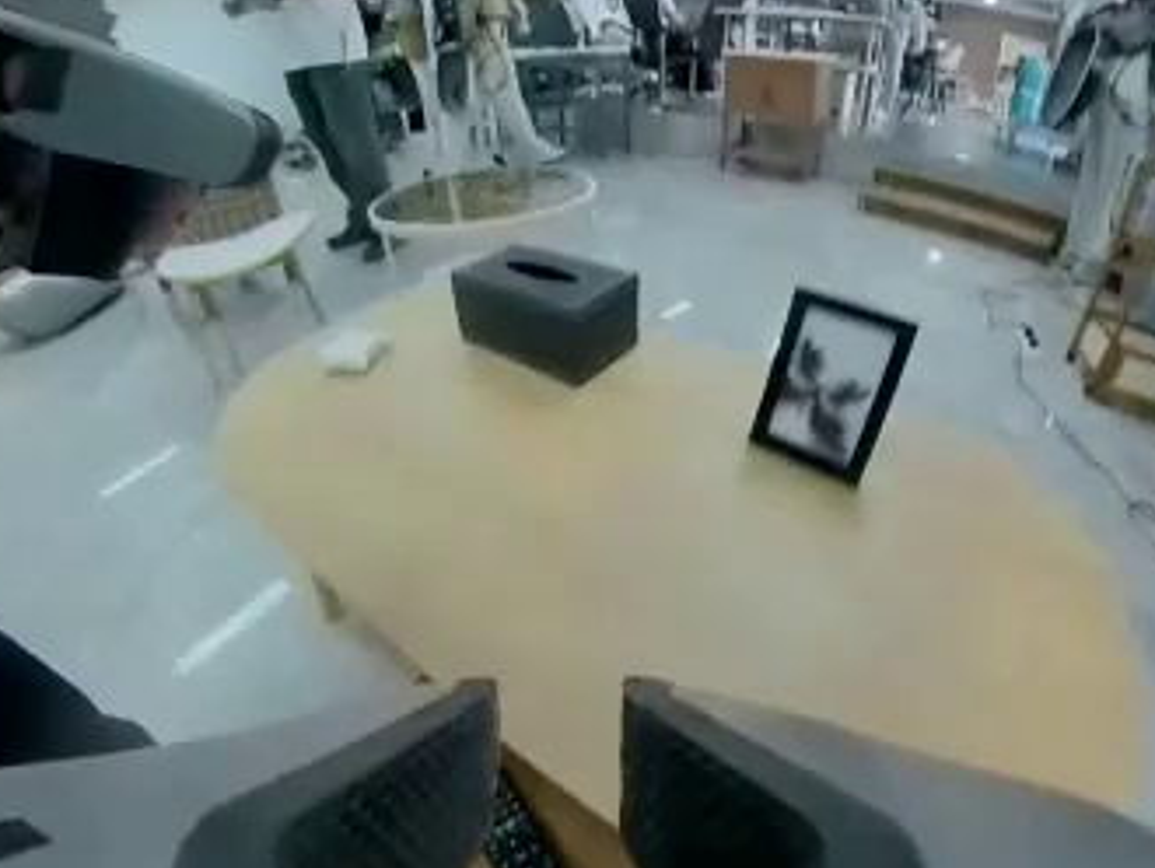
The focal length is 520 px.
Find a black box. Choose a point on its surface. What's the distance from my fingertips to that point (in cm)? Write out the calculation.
Where the fingertips would meet: pixel (530, 661), depth ≈ 10.7 cm
Black box: pixel (558, 316), depth ≈ 54.7 cm
Forward = object depth - fingertip depth = 54.7 - 10.7 = 44.0 cm
Right of the fingertips ≈ 0.1 cm
Down from the fingertips ≈ -15.6 cm
Straight-line distance = √(forward² + right² + down²) = √(44.0² + 0.1² + (-15.6)²) = 46.7 cm
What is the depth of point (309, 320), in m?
1.85
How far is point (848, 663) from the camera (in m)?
0.31
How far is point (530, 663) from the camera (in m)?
0.34
